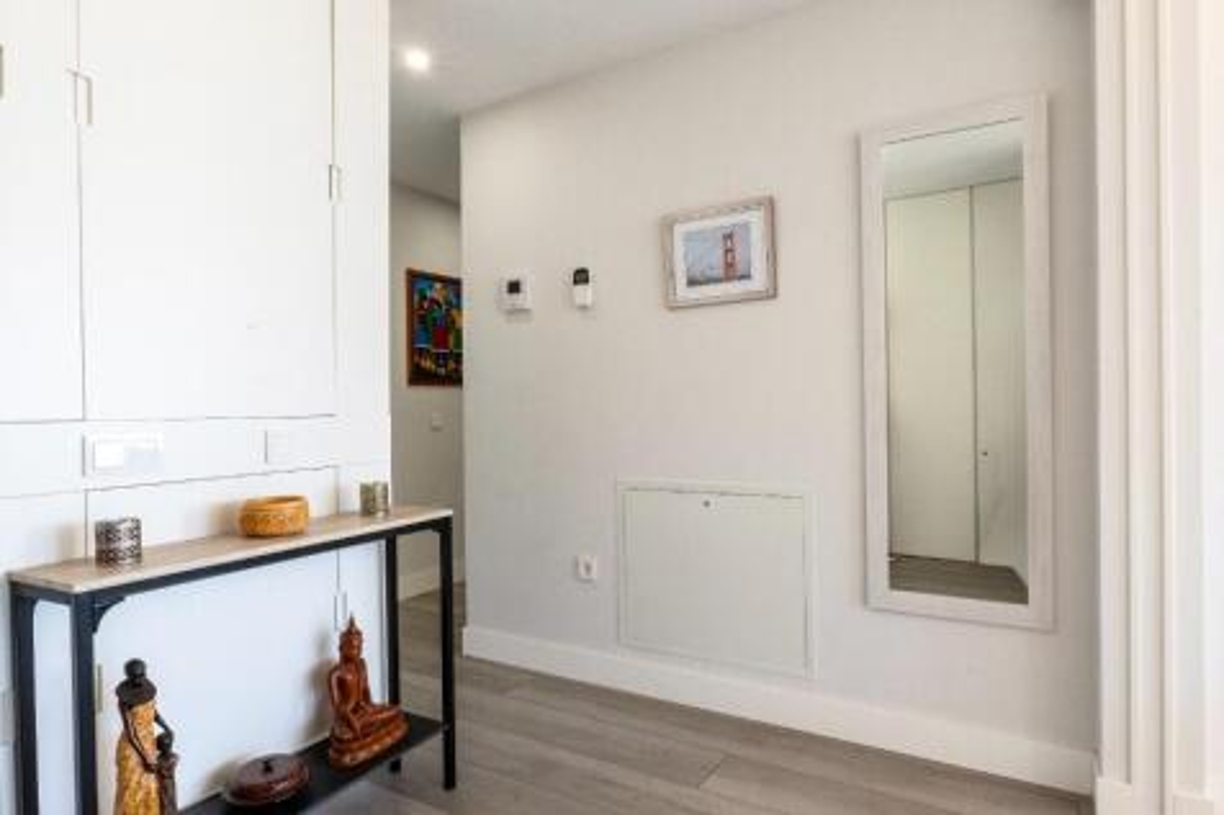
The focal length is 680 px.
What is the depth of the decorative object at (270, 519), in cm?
165.3
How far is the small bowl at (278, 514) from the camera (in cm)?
165.3
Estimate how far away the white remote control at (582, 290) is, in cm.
267.1
